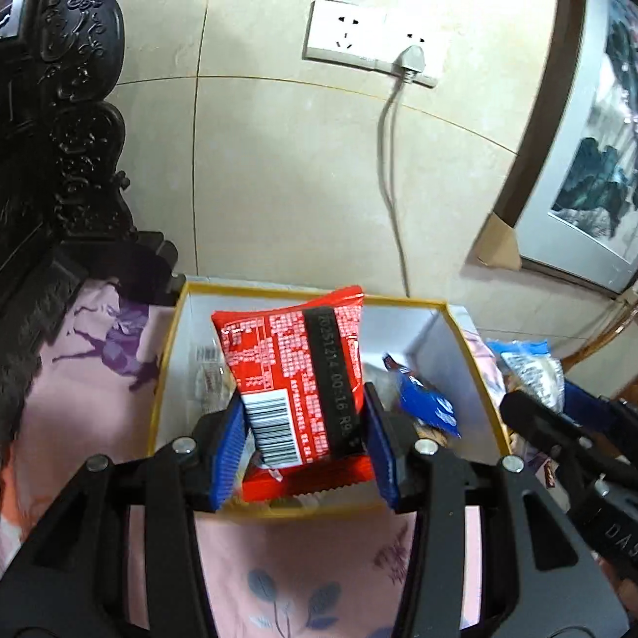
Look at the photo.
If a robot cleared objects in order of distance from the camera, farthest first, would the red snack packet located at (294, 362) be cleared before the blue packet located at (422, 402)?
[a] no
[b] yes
a
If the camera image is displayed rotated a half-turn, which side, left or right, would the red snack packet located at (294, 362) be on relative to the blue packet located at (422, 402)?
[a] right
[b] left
a
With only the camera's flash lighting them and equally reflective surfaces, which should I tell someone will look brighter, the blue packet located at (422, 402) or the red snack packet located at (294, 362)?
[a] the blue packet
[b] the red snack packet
b
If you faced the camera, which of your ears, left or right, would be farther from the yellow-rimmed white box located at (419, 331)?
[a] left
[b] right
b
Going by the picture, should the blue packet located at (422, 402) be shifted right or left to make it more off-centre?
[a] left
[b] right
b
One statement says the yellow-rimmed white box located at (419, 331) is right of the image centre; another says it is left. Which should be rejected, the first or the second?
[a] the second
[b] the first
a
